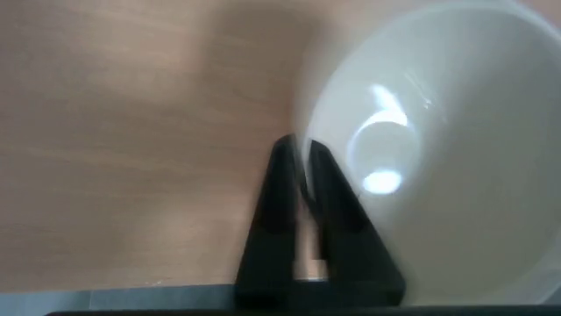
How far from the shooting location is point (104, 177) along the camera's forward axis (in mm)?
120

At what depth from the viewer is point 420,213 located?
0.526 ft

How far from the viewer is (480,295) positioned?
127 millimetres

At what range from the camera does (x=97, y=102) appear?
0.417 ft

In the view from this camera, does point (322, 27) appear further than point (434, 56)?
Yes

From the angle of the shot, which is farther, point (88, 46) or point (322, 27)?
point (322, 27)

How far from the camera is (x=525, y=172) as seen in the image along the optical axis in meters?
0.144

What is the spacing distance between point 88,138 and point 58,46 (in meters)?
0.046

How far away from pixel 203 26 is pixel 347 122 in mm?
93

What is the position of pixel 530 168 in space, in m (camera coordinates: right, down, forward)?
(0.126, 0.004, 0.143)

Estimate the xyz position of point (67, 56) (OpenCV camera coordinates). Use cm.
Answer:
(-9.6, -4.7, 12.8)

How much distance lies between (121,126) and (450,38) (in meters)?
0.155

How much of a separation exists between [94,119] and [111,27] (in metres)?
0.048

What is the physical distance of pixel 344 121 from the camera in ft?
0.505

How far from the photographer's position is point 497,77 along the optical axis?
0.461ft

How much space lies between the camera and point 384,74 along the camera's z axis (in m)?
0.145

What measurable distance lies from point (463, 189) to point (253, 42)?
14.3cm

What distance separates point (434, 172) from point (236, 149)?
11.3cm

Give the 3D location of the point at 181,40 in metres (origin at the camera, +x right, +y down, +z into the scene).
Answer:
(-0.051, -0.062, 0.148)

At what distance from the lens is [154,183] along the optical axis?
127 millimetres
